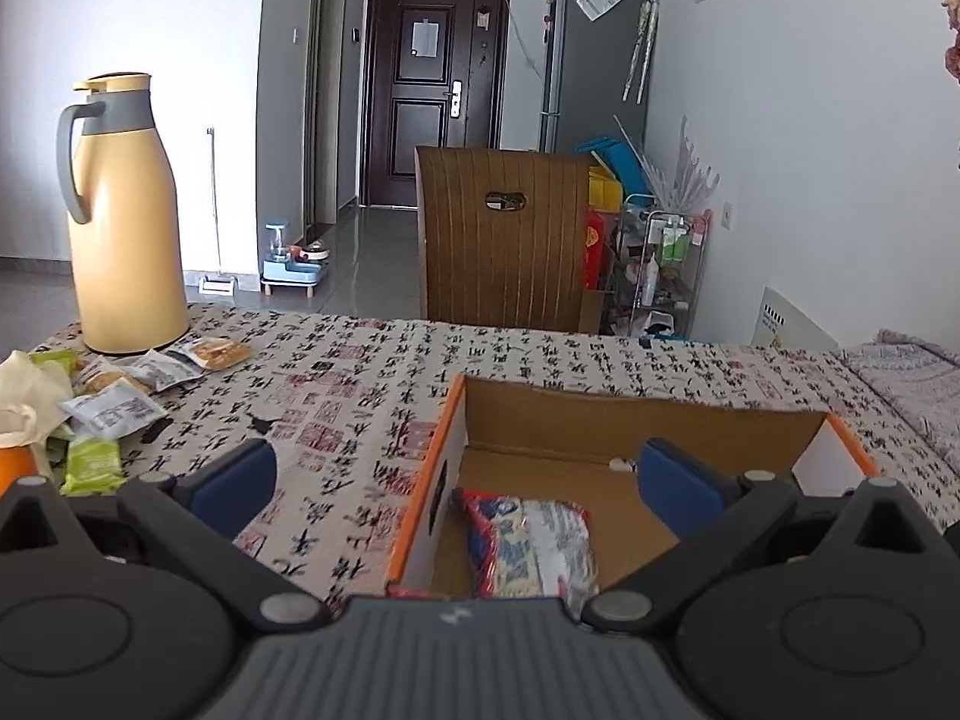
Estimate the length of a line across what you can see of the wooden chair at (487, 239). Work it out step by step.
Physical span ≈ 36.6 cm
Endpoints: (419, 239), (585, 239)
Apparent span = 585 − 419 = 166 px
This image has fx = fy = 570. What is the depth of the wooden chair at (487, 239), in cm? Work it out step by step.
Distance from the camera = focal length × physical span / apparent span = 570 × 36.6 / 166 = 125.7 cm
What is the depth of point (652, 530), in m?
0.373
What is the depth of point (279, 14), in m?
2.532
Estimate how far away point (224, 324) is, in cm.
65.7
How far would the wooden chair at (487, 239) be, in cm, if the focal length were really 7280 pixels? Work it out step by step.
Distance from the camera = focal length × physical span / apparent span = 7280 × 36.6 / 166 = 1605.1 cm
